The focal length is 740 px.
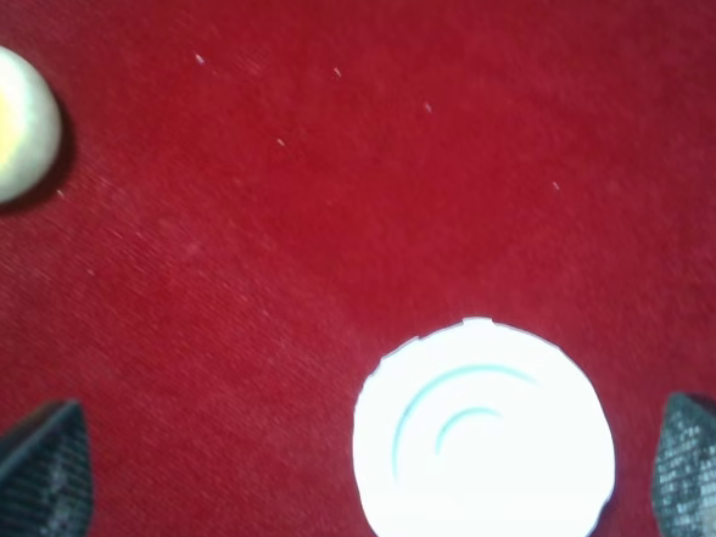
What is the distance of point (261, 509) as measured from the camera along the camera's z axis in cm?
33.7

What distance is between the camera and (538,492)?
1.011 ft

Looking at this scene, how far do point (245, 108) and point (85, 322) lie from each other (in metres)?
0.12

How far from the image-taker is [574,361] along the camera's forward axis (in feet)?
1.11

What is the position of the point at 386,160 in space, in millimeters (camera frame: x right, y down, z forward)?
(13, -50, 342)

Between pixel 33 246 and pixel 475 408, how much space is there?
0.690 ft

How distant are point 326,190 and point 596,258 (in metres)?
0.13

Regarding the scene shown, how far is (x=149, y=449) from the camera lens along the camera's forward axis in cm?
33.7

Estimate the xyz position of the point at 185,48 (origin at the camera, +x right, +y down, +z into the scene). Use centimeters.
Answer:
(-7.9, -10.1, 34.2)

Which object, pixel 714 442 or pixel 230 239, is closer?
pixel 714 442

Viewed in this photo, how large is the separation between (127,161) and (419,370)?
164 mm

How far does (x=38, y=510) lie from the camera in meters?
0.10

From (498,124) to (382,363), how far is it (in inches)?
4.79

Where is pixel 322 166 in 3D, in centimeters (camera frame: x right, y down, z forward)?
(-1.7, -4.7, 34.1)

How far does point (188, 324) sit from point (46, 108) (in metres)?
0.11

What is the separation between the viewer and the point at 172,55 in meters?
0.34

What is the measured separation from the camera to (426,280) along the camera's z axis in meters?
0.34

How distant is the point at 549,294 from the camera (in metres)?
0.34

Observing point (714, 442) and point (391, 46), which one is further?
point (391, 46)

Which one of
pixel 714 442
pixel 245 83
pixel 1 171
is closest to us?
pixel 714 442

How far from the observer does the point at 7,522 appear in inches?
3.85

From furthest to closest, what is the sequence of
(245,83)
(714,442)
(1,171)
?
(245,83) > (1,171) > (714,442)

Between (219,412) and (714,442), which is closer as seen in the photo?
(714,442)
